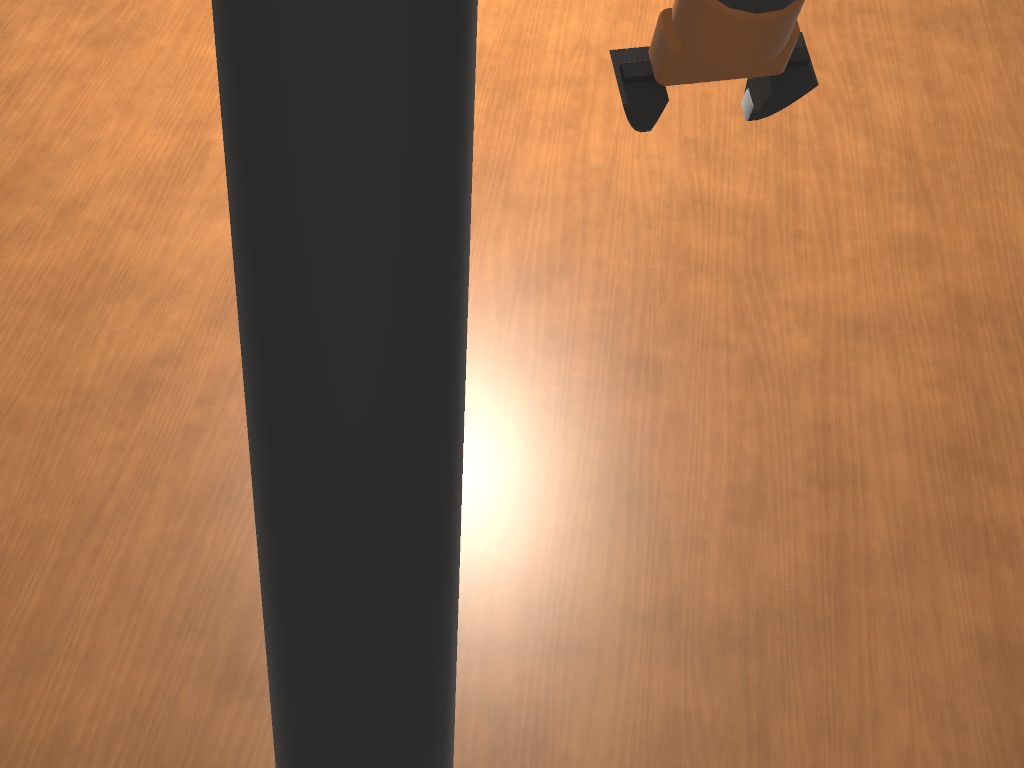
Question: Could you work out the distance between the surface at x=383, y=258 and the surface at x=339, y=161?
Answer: Close to 1.1 inches.

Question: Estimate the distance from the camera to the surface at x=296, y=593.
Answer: Approximately 15.7 inches.

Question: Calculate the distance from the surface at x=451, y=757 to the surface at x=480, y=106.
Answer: Around 41.7 inches, point to point.

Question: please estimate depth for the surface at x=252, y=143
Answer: Depth: 12.5 inches.

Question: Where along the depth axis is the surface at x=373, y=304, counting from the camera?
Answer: Maybe 13.2 inches.

